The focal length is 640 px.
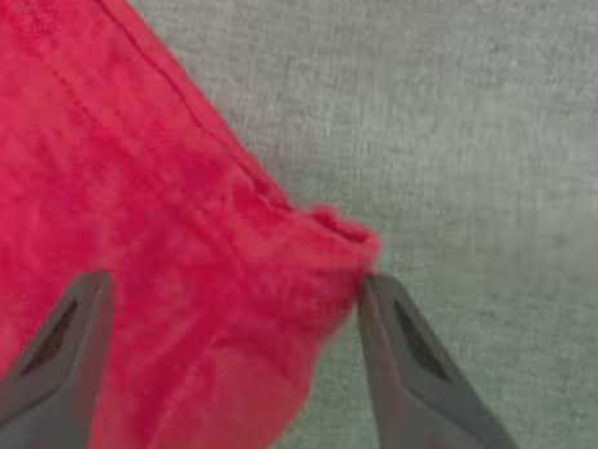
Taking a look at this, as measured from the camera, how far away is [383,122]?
13.9cm

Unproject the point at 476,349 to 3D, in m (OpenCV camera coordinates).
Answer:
(0.037, 0.026, 0.143)

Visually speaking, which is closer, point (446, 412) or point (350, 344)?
point (446, 412)

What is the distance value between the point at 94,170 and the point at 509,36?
9.3 cm

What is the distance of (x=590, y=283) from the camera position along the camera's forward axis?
0.14 metres

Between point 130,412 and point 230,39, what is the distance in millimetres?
81

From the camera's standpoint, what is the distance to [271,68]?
13.6 centimetres

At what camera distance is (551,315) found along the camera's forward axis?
0.14 m

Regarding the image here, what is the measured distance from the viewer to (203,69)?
134mm

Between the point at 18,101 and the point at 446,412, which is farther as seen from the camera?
the point at 18,101

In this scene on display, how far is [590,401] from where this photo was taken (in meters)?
0.14

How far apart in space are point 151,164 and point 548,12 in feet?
0.30

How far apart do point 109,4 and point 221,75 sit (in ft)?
0.09

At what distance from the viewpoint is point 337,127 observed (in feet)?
0.45

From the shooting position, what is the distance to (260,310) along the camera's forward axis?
128 mm

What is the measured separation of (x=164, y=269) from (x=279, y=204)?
0.089 feet

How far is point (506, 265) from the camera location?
14.3cm

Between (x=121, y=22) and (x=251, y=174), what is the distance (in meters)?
0.04

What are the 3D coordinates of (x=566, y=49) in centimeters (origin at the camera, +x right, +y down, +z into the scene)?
(5.7, -3.8, 14.3)

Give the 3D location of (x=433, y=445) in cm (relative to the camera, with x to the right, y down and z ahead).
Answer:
(1.6, 2.7, 8.3)
